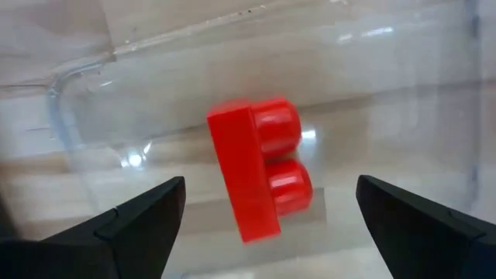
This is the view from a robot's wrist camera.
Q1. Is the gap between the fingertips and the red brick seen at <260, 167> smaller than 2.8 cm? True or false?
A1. true

